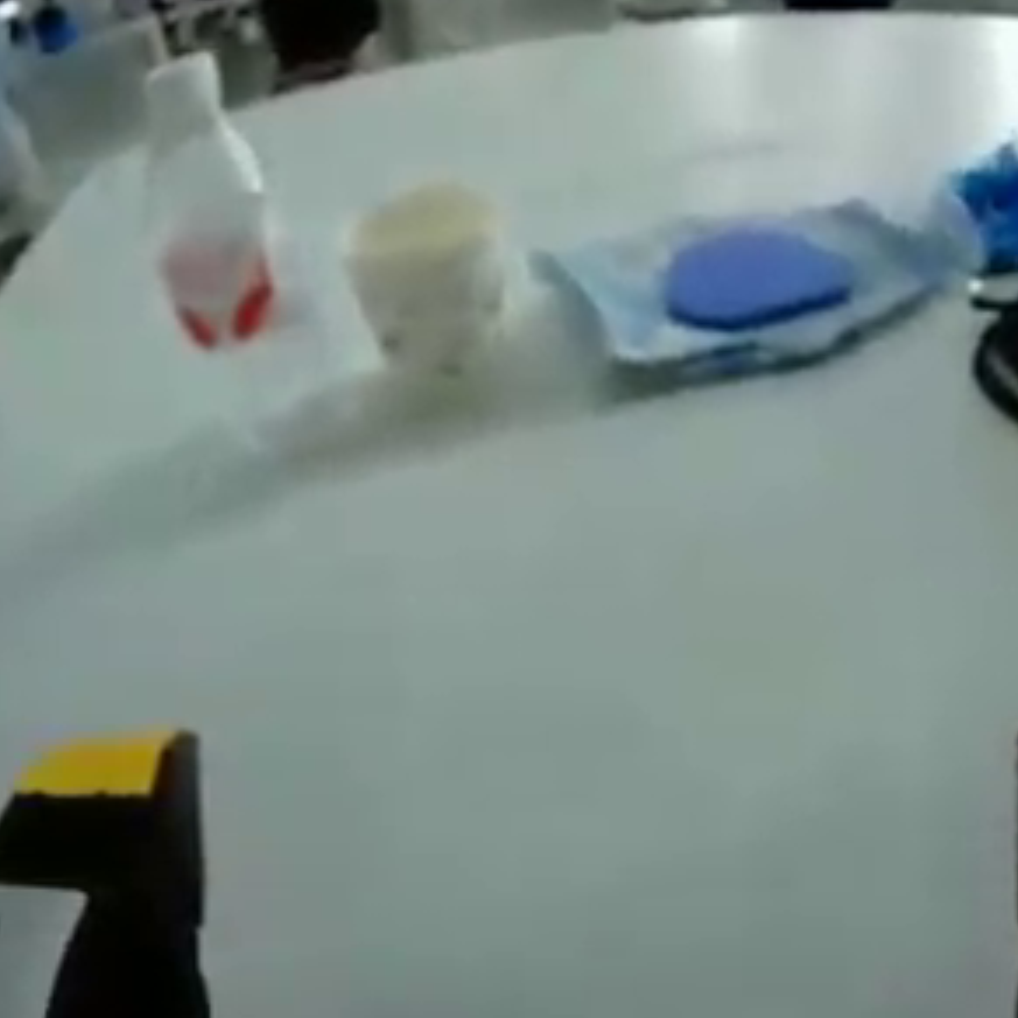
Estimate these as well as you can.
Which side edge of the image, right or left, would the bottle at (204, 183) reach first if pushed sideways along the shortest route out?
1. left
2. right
1
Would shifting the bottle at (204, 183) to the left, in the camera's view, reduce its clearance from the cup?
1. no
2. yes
1
